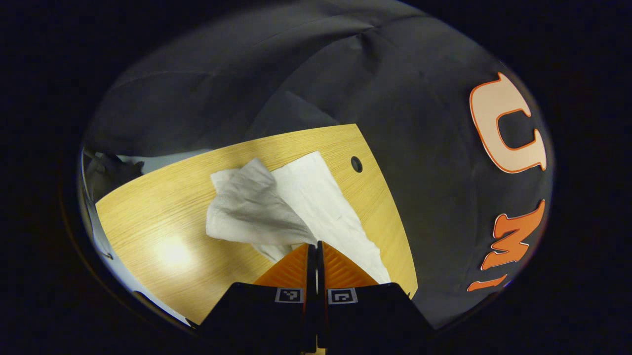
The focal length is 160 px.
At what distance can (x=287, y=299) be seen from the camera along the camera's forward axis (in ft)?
0.183

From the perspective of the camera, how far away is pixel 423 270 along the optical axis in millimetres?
472

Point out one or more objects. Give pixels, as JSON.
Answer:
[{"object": "trousers", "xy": [296, 207]}, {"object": "black cloth wall", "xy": [395, 88]}, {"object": "wooden table", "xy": [163, 227]}]

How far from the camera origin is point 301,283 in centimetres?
7.6

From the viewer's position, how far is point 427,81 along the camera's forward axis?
10.63 inches
